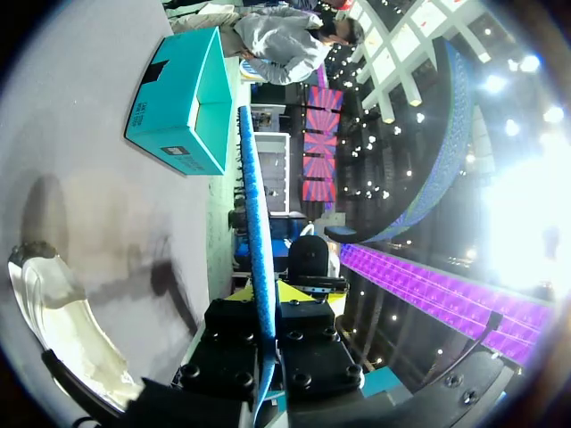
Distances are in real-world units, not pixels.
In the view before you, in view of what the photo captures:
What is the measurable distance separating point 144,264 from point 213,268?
11.318ft

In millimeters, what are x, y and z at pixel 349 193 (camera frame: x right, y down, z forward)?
(2643, -771, 6762)

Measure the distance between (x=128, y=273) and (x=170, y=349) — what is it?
0.286m

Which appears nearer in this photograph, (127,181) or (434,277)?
(127,181)

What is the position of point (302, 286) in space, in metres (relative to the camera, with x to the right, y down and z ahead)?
(0.036, 0.111, 0.271)

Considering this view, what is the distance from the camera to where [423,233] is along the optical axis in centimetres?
399.0

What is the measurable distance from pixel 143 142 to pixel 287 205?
20.333 feet

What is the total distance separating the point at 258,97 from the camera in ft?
19.719

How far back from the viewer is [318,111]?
6.240m

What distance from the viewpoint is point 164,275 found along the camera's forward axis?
0.426 metres

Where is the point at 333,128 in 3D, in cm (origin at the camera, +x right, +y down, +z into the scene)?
(202.7, -317.5, 638.3)

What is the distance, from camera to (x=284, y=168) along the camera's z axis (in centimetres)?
640.8

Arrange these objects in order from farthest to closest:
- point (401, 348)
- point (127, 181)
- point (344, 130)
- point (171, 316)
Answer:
point (344, 130), point (401, 348), point (171, 316), point (127, 181)

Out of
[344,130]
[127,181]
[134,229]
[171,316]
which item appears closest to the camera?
[127,181]

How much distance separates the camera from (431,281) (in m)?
3.081

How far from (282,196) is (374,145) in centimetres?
367.1

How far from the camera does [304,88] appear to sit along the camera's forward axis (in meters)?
6.043

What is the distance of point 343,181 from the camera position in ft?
22.100

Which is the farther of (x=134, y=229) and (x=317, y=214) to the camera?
(x=317, y=214)

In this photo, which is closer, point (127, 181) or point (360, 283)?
point (127, 181)

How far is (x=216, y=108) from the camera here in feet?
2.005

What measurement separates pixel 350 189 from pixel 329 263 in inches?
276.16

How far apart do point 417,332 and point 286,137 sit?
24.601 feet
